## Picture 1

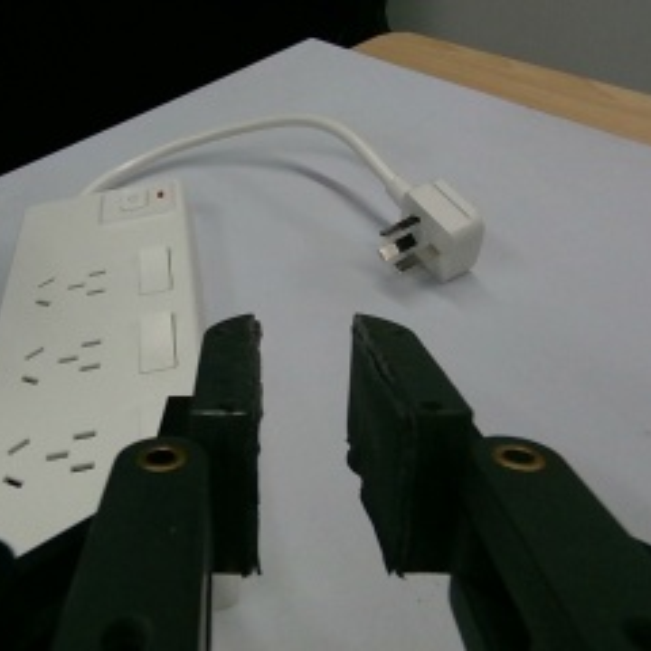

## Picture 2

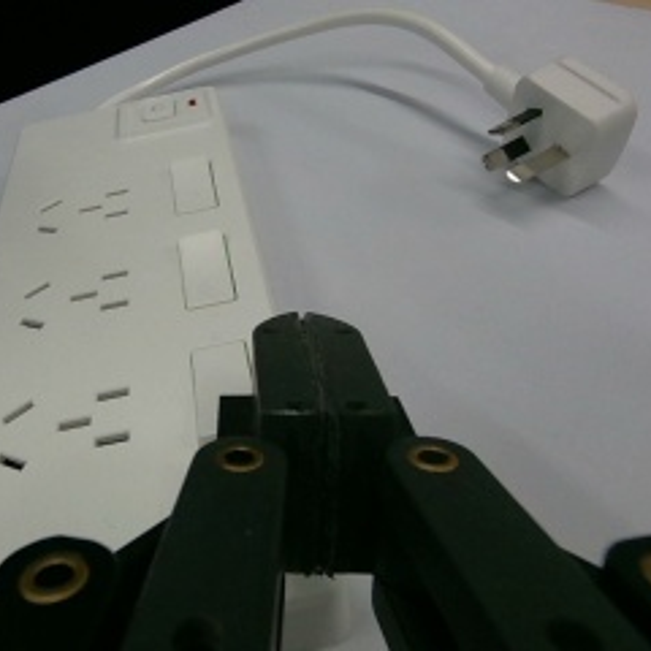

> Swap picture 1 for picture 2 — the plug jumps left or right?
Right.
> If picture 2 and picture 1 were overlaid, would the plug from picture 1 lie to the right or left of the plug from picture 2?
Left.
